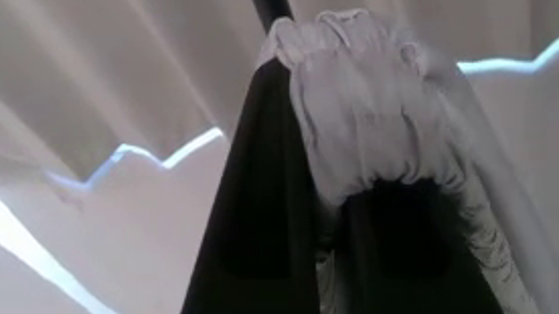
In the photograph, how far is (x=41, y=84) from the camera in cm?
131.4

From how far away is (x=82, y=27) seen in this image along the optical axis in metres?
1.18

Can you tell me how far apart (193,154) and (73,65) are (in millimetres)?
355

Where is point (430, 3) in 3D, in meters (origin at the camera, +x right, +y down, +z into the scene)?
(0.281, -0.288, 1.220)

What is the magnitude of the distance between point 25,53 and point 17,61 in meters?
0.02

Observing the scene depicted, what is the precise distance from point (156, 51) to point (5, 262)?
0.64 meters

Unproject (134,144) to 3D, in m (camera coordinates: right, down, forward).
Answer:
(-0.339, -0.030, 1.533)

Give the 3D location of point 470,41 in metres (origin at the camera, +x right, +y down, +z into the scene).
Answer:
(0.391, -0.238, 1.349)

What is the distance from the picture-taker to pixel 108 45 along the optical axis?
1232mm

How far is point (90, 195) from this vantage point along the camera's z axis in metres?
1.54

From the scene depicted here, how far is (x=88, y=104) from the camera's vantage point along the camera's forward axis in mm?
1405

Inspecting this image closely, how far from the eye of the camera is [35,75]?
129.2 centimetres

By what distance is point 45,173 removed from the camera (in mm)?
1602

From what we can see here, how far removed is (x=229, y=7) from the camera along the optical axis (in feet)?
3.96

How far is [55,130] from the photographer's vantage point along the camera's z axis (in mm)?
1422
